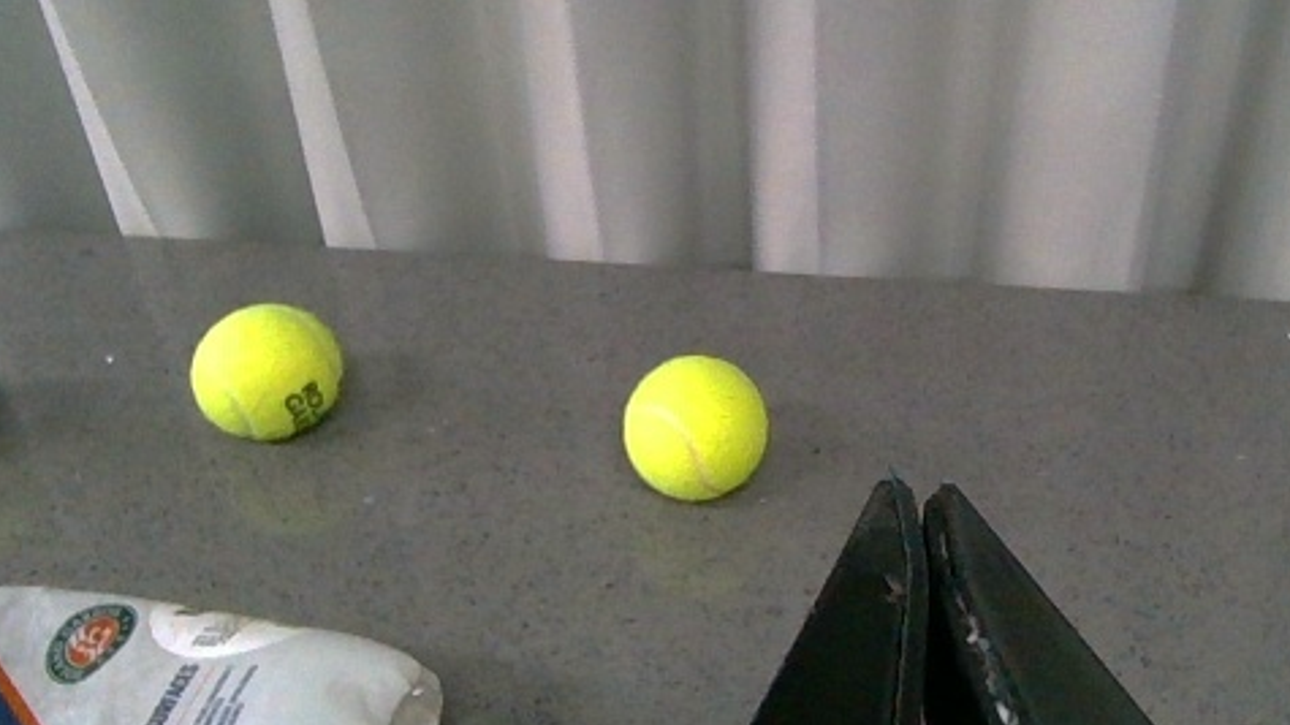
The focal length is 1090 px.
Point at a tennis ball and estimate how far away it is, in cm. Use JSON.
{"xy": [691, 419], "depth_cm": 49.7}
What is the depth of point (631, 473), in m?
0.541
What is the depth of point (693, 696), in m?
0.423
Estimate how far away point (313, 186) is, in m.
0.715
